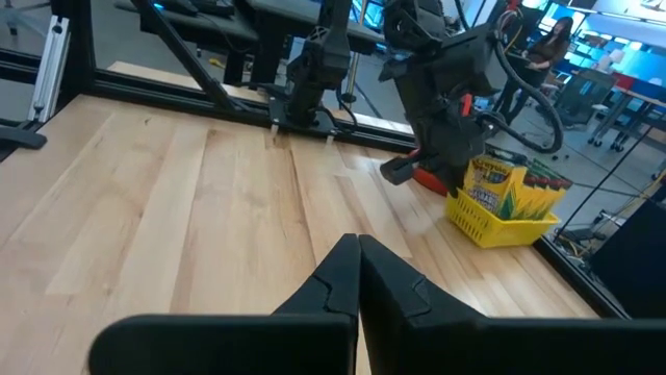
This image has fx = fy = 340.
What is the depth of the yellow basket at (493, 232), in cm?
53.3
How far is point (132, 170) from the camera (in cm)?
41.0
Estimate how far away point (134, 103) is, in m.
0.549
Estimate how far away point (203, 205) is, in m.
0.397
